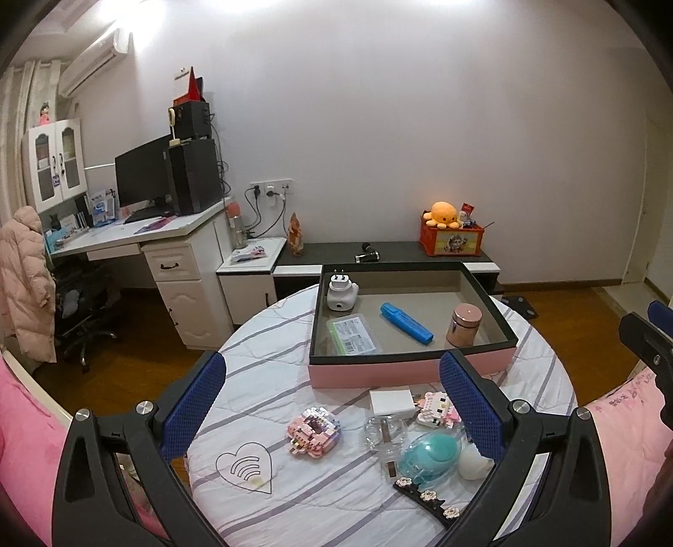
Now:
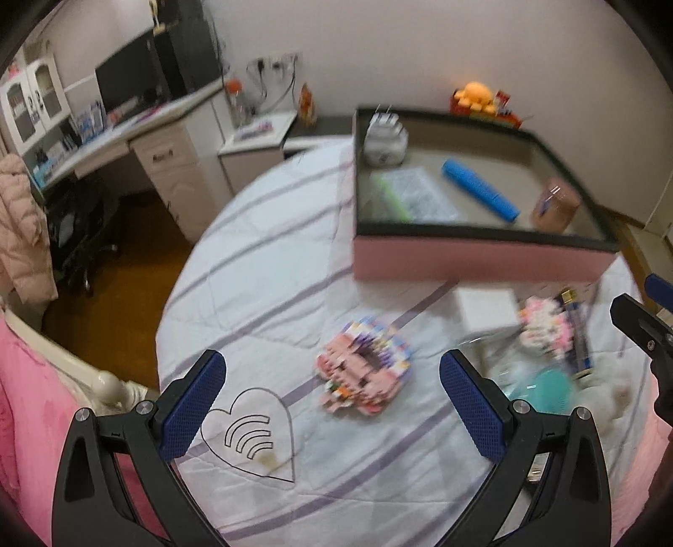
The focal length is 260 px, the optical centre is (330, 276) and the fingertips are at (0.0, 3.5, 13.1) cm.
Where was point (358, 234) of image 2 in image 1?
[310, 363]
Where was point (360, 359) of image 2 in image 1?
[309, 426]
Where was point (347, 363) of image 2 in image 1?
[302, 429]
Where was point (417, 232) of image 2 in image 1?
[347, 361]
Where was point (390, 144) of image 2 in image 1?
[344, 296]
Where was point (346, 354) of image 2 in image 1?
[302, 424]
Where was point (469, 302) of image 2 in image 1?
[378, 398]
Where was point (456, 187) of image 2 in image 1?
[388, 323]
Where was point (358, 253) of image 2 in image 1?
[311, 373]
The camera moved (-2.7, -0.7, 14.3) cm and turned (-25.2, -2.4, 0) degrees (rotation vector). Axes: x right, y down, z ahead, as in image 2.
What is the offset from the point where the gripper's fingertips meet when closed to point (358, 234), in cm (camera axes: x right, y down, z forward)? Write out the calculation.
Match in image 1: (310, 363)
Lens distortion: small
With the camera's turn undone = (310, 363) rotated by (25.2, 2.4, 0) degrees = (322, 245)
Shift in x = 322 - 358 = -36 px
Pixels from centre = 322 - 330 = -8 px
Depth = (focal length · move right - pixels from centre · move ahead) / shift = (260 · (-2.7) - (-8) · 14.3) / (-36) = (-702 - (-114.4)) / (-36) = -587.6 / (-36) = 16.3 cm
Right of the camera = (x - centre x) · depth / focal length = (358 - 330) · 16.3 / 260 = 1.8 cm
Down from the camera = (y - centre y) · depth / focal length = (234 - 276) · 16.3 / 260 = -2.6 cm
Offset = (right, down, depth) - fingertips = (1.8, -2.6, 16.3) - (0.0, 3.5, 13.1) = (1.8, -6.1, 3.2) cm
Between the fingers? no
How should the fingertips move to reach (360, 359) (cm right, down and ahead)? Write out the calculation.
Match in image 1: (309, 426)
Lens distortion: too large to triangulate
Depth ≈ 14.2 cm
Right of the camera ≈ 1.7 cm
Down from the camera ≈ 4.7 cm
Offset = (right, down, depth) - fingertips = (1.7, 4.7, 14.2) - (0.0, 3.5, 13.1) = (1.7, 1.2, 1.1) cm
Between the fingers? maybe
